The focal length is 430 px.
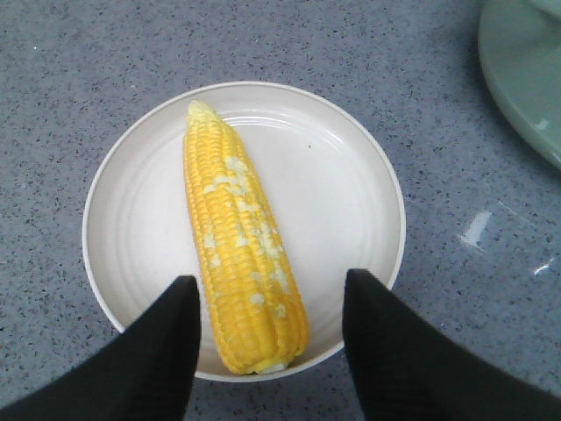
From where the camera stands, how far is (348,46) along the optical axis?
0.351 meters

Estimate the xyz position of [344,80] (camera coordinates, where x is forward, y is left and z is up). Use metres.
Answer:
(0.336, -0.058, 0.087)

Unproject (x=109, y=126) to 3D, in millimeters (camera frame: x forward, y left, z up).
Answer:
(318, 118, 48)

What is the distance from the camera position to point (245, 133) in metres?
0.300

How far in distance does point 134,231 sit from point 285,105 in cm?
13.2

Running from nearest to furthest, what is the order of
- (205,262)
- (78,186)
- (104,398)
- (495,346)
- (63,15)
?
1. (104,398)
2. (205,262)
3. (495,346)
4. (78,186)
5. (63,15)

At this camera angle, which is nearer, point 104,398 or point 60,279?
point 104,398

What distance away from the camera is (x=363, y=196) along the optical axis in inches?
10.97

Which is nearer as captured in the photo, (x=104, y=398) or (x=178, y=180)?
(x=104, y=398)

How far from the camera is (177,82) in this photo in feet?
1.103

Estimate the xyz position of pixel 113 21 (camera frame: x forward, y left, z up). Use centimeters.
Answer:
(36.6, 13.2, 14.4)

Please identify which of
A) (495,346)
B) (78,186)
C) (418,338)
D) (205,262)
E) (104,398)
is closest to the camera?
(104,398)

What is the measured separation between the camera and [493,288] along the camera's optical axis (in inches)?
10.38

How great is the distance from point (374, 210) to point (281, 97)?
10.1cm

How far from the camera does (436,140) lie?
0.310 metres

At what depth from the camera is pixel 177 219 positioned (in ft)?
0.900

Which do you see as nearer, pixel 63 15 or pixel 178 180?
pixel 178 180

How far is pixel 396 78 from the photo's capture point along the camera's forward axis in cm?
33.6

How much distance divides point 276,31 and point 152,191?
6.88 inches

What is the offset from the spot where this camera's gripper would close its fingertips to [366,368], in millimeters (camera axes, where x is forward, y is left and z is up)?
(-20, -22, -11)

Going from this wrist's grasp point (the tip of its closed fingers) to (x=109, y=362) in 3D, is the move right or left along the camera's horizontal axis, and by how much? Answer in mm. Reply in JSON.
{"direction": "left", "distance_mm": 27}

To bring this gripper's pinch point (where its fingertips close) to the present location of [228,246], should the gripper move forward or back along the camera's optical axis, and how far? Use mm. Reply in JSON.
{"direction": "forward", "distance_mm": 102}

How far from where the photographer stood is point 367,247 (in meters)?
0.262

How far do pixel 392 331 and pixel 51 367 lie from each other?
0.231 meters

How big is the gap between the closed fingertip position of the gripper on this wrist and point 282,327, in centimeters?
8.9

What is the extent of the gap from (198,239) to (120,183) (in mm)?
76

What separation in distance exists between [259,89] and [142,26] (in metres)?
0.134
